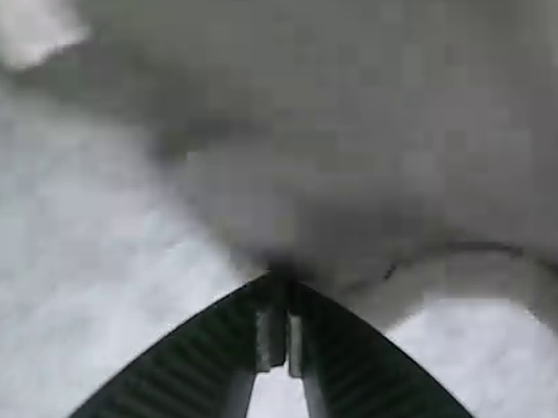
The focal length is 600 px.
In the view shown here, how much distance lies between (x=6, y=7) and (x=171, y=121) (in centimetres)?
3.7

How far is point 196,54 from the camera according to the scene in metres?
0.119

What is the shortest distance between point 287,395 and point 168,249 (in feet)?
0.206

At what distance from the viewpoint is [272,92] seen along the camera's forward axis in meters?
0.121

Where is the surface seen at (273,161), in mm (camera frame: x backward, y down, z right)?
(-132, -10, -1)

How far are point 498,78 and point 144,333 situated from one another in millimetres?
119

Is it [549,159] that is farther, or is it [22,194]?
[22,194]

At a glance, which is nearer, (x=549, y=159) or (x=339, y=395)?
(x=339, y=395)

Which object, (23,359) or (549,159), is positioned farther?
(23,359)

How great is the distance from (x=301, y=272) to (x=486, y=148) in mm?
55

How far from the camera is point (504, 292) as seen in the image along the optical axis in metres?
0.143

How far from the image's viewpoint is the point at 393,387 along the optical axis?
3.84 inches

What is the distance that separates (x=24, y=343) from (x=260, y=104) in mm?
115

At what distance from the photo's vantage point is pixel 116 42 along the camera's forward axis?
121 millimetres

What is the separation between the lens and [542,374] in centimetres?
15.9

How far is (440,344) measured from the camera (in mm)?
158

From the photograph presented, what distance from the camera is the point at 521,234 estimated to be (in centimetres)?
13.2

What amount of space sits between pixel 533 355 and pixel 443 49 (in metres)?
0.089

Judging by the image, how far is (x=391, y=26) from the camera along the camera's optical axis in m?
0.108

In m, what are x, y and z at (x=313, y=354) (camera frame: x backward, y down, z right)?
(-0.111, 0.026, 0.006)

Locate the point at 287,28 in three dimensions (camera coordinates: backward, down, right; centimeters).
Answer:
(-11.2, -3.4, 0.2)

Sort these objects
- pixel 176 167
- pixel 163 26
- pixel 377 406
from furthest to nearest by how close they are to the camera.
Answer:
pixel 176 167 > pixel 163 26 > pixel 377 406

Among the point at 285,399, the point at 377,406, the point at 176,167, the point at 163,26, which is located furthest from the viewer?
the point at 285,399
